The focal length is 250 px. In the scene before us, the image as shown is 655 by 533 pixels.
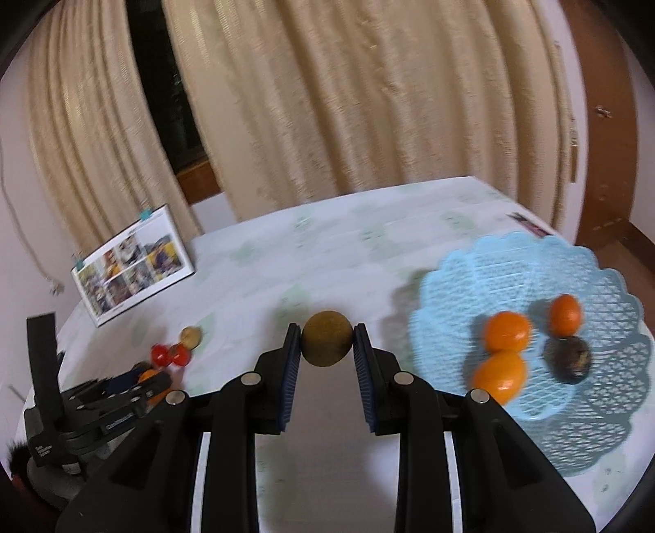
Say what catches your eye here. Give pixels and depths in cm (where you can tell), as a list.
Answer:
- brown kiwi [326, 343]: 11.5 cm
- blue lattice basket [573, 410]
- dark fruit [570, 359]

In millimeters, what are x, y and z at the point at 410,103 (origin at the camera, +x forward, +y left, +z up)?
(498, -212, 406)

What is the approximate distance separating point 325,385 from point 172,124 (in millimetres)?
1894

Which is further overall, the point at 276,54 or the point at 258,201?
the point at 258,201

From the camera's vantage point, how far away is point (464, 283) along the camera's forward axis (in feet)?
0.650

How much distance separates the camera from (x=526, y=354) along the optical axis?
0.148 m

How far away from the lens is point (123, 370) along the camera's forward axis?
258mm

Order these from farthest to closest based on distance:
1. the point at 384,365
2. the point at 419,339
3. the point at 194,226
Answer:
the point at 194,226, the point at 419,339, the point at 384,365

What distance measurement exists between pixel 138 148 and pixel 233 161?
309 millimetres

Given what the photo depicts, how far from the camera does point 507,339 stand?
5.63 inches

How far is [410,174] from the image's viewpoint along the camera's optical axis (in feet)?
1.986

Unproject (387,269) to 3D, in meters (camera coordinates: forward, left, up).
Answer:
(0.293, -0.075, 0.000)

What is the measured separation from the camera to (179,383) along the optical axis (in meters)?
0.227

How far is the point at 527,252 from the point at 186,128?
1.888 m

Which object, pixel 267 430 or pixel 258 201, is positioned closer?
pixel 267 430

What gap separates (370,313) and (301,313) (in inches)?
3.03

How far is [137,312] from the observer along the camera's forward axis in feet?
1.245

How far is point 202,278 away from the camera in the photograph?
15.87 inches
